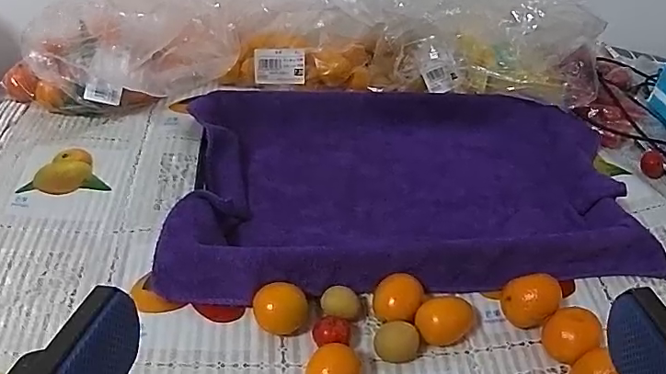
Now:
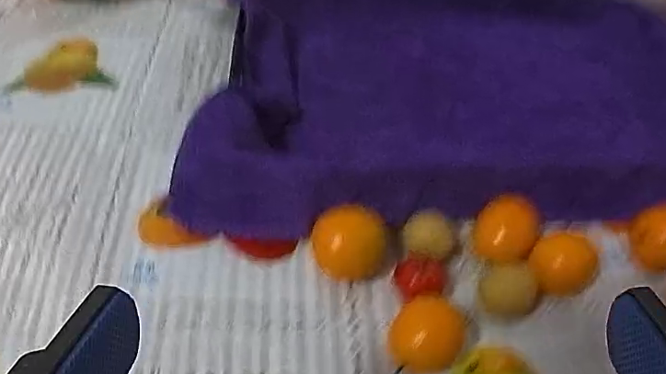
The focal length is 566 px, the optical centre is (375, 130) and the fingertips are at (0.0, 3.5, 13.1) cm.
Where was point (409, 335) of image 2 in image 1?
[318, 370]
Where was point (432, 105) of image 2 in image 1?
[354, 204]
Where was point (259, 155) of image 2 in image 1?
[217, 247]
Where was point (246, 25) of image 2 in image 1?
[208, 144]
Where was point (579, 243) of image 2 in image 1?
[458, 306]
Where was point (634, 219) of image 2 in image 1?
[504, 286]
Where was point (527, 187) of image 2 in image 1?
[415, 267]
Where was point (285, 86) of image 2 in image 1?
[238, 193]
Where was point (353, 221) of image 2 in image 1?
[283, 293]
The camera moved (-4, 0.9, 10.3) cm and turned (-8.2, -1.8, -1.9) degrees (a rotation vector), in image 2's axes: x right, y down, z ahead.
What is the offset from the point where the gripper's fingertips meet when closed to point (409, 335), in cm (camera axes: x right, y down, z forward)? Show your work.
In image 1: (318, 370)
Lens distortion: too large to triangulate
Depth ≈ 21.7 cm
Right of the camera ≈ 1.3 cm
Down from the camera ≈ 8.2 cm
From the fingertips = (right, down, depth) − fingertips = (1.3, 8.2, 21.7) − (0.0, 3.5, 13.1) = (1.3, 4.7, 8.6) cm
Is that point where the fingertips would close? no
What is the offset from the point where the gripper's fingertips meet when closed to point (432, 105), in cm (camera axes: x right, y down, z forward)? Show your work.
In image 1: (354, 204)
Lens distortion: small
Without the rotation = (354, 204) rotated by (8.2, 1.8, 1.9) degrees = (371, 122)
Disparity in x = 371 − 432 = -61 px
Pixels from centre = 371 − 375 = -4 px
Depth = (focal length × move right − pixels from centre × move ahead) / disparity = (566 × (-4) − (-4) × 10.3) / (-61) = (-2264 − (-41.2)) / (-61) = -2222.8 / (-61) = 36.4 cm
Right of the camera = (x − centre x) × depth / focal length = (432 − 375) × 36.4 / 566 = 3.7 cm
Down from the camera = (y − centre y) × depth / focal length = (105 − 130) × 36.4 / 566 = -1.6 cm
From the fingertips = (right, down, depth) − fingertips = (3.7, -1.6, 36.4) − (0.0, 3.5, 13.1) = (3.7, -5.1, 23.3) cm
Is that point where the fingertips would close? no
